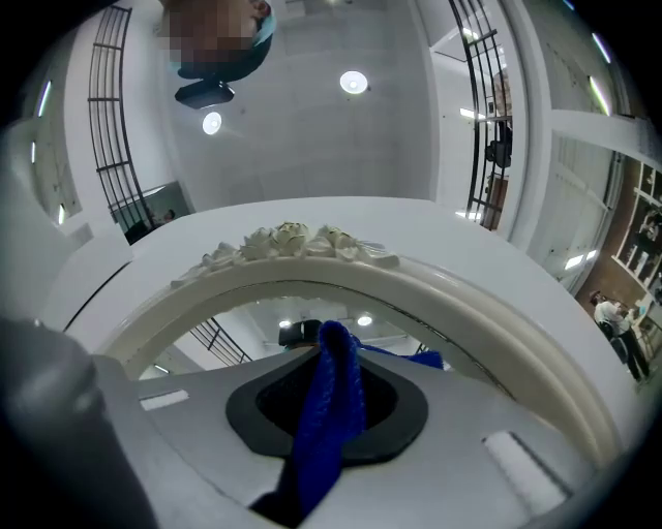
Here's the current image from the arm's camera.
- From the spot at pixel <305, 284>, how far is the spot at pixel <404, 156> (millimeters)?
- 4218 mm
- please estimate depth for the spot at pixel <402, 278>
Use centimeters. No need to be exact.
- 13 cm
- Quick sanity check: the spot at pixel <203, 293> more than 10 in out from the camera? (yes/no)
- no
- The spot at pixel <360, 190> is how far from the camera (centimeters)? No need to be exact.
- 363 cm
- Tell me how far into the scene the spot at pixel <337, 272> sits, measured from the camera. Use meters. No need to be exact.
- 0.17 m
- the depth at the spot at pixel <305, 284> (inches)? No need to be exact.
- 8 in
